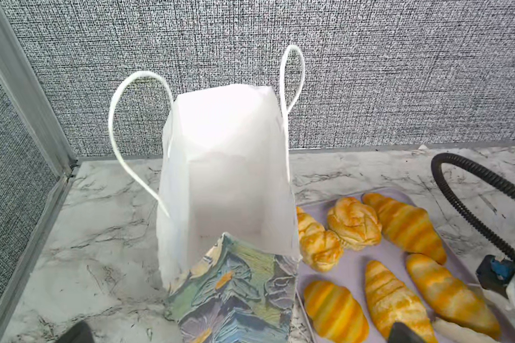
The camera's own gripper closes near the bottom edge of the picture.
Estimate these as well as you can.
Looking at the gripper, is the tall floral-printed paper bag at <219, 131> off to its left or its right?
left
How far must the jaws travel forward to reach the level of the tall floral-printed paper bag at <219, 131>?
about 301 millimeters
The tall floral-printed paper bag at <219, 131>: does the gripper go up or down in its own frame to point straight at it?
down
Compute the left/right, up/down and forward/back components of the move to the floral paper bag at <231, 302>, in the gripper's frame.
left 3 millimeters, down 113 millimeters, forward 112 millimeters
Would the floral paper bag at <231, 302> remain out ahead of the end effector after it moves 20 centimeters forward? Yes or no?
no
